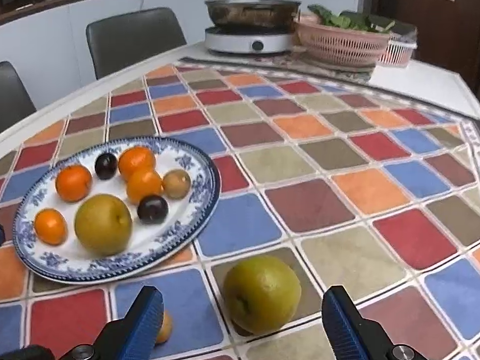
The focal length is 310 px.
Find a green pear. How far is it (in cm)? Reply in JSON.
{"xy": [262, 293], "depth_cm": 17.1}
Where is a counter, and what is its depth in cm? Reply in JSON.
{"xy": [414, 72], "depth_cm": 72.8}
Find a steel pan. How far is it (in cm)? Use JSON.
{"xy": [252, 10], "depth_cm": 63.0}
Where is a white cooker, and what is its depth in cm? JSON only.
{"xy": [251, 43], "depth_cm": 68.6}
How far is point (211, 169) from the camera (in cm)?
31.2
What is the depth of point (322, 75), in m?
0.618
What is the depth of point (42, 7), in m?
0.779
